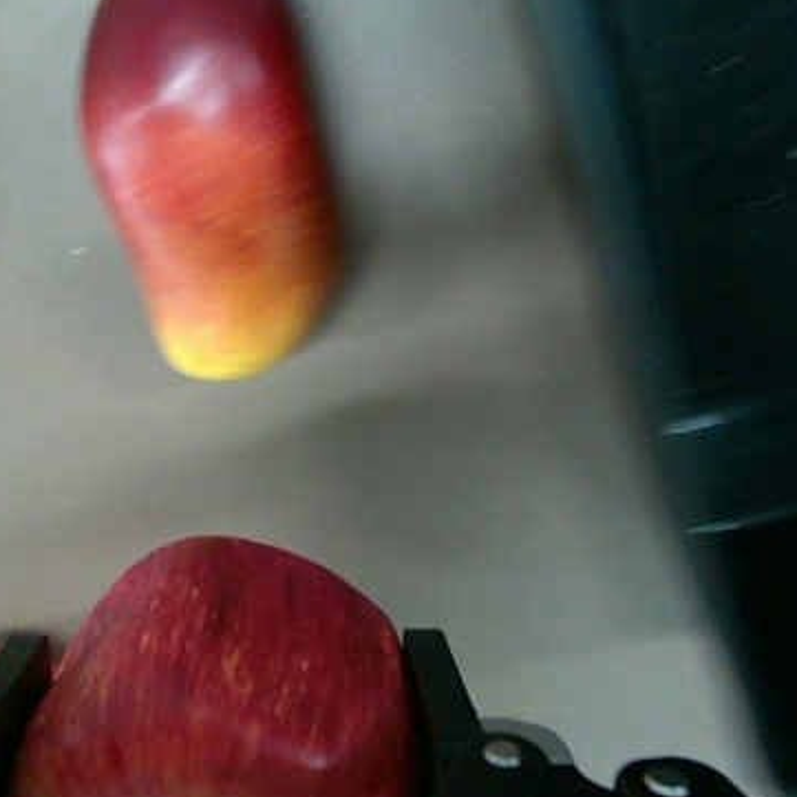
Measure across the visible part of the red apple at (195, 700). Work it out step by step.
Physical size ≈ 5.5 cm
Endpoints: (45, 700), (409, 700)
Apparent size = 409 - 45 = 364 px
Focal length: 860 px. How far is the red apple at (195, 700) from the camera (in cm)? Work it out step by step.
Distance from the camera = focal length × physical size / apparent size = 860 × 5.5 / 364 = 13.0 cm
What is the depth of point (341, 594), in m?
0.153
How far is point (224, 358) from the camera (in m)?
0.237
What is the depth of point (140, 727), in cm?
12.0
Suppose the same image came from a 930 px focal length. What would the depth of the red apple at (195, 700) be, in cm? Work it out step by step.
Distance from the camera = focal length × physical size / apparent size = 930 × 5.5 / 364 = 14.1 cm
